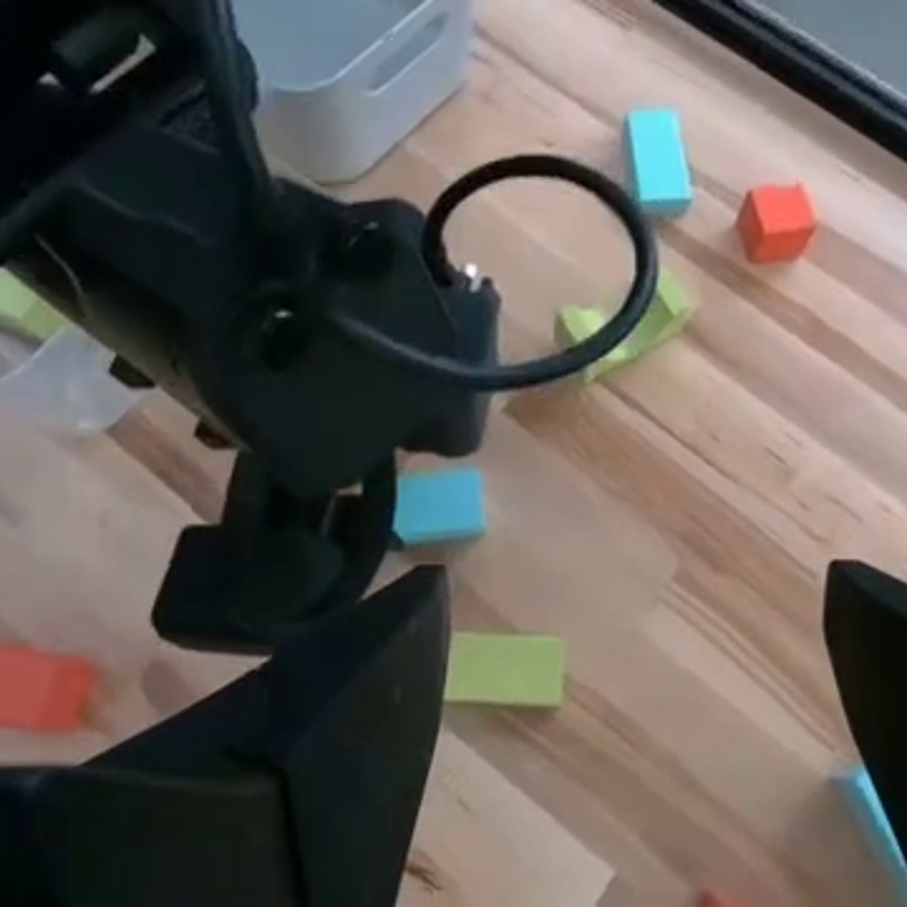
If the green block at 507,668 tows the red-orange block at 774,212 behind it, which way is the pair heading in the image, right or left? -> left
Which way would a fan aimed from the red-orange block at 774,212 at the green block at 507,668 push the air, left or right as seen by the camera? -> left
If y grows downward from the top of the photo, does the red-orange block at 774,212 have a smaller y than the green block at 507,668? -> yes
